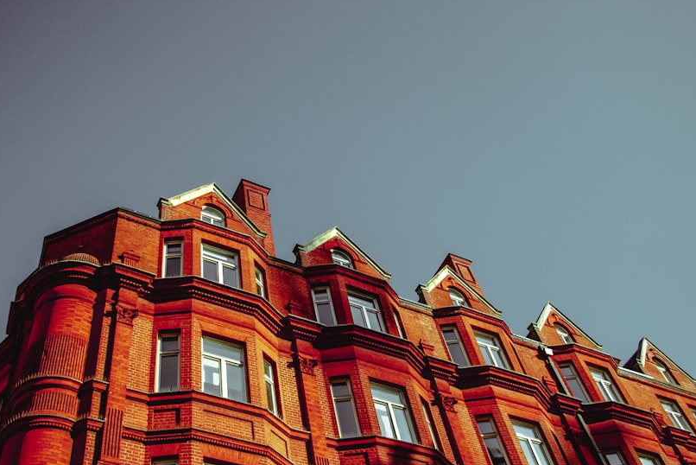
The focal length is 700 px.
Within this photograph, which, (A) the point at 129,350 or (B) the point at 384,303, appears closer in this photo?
(A) the point at 129,350

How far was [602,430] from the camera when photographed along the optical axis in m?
26.9

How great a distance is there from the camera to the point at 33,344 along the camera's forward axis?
1754cm

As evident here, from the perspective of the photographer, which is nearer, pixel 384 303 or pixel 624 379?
pixel 384 303

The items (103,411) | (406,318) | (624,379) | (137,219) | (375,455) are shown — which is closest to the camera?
(103,411)

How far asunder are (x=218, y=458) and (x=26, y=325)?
7340 millimetres

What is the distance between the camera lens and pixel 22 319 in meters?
19.7

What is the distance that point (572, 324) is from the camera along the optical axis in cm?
3368

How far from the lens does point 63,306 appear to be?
18.2 metres

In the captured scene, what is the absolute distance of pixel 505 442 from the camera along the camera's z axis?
22974 mm

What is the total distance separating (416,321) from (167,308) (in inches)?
424

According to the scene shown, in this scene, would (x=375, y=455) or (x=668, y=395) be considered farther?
(x=668, y=395)

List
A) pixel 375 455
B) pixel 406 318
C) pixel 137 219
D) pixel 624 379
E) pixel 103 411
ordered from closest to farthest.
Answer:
pixel 103 411
pixel 375 455
pixel 137 219
pixel 406 318
pixel 624 379

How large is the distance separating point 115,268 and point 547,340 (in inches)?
803

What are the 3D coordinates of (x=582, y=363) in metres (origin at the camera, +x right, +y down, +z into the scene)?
(10.06, 5.63, 30.68)

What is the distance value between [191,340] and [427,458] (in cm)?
737

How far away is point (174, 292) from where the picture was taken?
19.6 meters

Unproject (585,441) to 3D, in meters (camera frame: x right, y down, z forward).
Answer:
(8.59, 7.55, 25.78)

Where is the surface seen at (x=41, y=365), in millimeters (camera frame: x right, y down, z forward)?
(-7386, 3192, 16590)

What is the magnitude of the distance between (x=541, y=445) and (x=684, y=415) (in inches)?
514

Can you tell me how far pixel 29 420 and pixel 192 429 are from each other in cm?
357

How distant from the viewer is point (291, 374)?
2040 cm

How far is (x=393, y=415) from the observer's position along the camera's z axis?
21070mm
